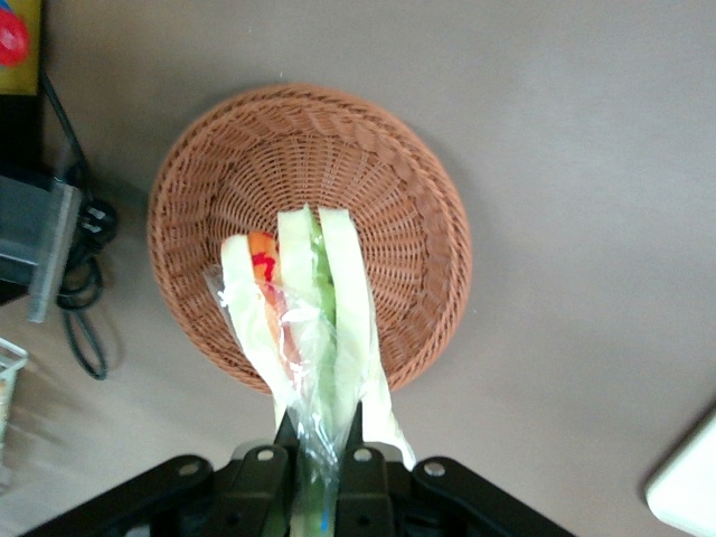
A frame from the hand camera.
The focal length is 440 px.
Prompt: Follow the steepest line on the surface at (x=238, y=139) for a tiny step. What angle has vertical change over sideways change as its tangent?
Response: 63°

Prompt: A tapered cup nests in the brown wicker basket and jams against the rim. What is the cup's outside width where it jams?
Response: 26.7 centimeters

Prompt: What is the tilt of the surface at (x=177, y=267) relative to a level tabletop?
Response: 62°

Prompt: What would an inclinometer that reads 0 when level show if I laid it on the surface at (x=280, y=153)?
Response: 5°

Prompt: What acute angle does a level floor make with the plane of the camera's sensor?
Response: 23°

